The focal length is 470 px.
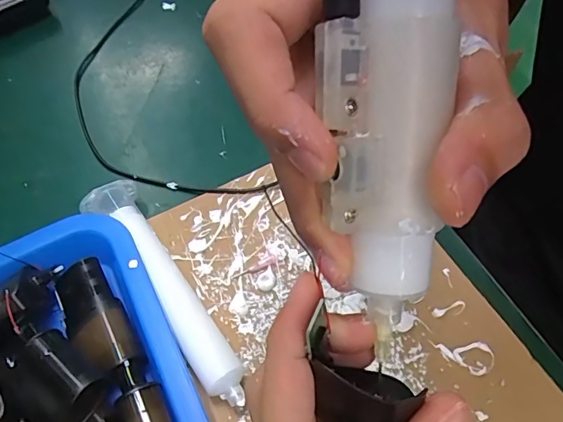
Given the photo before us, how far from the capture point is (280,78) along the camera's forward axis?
0.369 ft

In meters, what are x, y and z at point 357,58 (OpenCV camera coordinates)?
(0.018, -0.037, 0.116)

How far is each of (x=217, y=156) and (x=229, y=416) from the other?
197mm

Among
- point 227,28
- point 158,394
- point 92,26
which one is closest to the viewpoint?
point 227,28

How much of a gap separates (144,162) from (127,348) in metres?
0.166

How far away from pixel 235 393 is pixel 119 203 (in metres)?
0.161

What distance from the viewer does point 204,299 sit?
1.002ft

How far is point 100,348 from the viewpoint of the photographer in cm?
26.1

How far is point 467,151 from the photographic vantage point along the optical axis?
11.5cm

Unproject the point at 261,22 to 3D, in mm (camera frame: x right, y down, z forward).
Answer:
(-5, -45, 111)

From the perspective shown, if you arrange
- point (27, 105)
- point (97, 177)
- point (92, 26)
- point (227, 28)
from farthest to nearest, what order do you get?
1. point (92, 26)
2. point (27, 105)
3. point (97, 177)
4. point (227, 28)

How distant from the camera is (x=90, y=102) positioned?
1.354 ft

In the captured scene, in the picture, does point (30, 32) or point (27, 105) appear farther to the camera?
point (30, 32)

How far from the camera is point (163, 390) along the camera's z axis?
239 millimetres

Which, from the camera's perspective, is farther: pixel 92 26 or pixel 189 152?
pixel 92 26

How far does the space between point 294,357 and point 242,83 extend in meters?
0.075

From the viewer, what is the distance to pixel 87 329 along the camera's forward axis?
269mm

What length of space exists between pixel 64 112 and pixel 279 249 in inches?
9.63

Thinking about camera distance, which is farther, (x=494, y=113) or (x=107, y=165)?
(x=107, y=165)

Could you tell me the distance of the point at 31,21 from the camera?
1.600ft

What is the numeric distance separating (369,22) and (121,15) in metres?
0.444

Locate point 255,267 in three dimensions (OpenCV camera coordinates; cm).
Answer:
(-1.8, 3.8, 31.3)

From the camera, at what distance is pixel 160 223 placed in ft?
1.106
